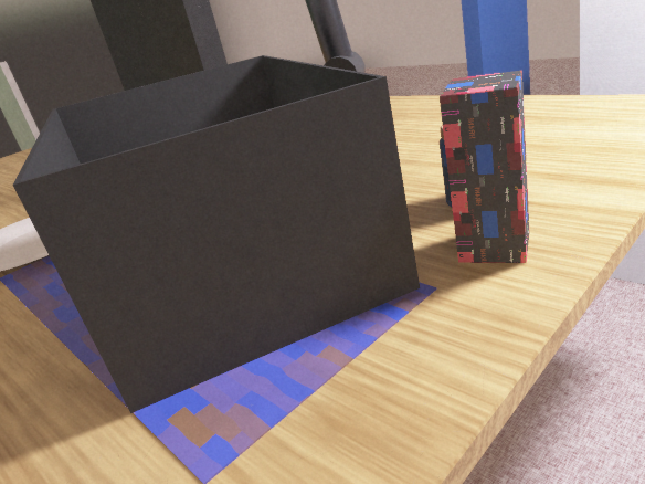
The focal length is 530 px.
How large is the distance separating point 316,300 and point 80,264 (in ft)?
0.675

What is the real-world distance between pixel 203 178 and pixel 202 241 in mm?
54

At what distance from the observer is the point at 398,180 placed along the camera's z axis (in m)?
0.495

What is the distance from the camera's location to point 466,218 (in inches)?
21.66

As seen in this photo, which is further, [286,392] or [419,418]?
[286,392]

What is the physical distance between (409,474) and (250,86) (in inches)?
24.40

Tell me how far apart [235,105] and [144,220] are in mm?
429

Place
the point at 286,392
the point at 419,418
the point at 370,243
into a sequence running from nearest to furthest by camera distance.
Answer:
the point at 419,418
the point at 286,392
the point at 370,243

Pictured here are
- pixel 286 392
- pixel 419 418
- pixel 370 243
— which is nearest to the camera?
pixel 419 418

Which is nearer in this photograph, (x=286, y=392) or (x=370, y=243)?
(x=286, y=392)

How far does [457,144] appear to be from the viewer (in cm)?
51.5

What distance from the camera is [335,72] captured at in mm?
547

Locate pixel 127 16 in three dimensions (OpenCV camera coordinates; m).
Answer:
(-0.737, -0.857, 2.038)

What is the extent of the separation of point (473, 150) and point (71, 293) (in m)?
0.378

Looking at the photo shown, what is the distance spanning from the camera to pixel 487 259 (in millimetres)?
565

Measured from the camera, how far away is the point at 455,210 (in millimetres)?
550

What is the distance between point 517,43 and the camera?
1848mm

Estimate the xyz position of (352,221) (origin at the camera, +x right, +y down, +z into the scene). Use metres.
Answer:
(0.029, -0.019, 0.492)

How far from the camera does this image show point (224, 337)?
1.594 feet

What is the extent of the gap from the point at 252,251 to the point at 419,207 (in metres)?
0.336

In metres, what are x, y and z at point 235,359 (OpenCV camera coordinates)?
(-0.080, 0.110, 0.498)

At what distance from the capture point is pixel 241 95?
2.642ft
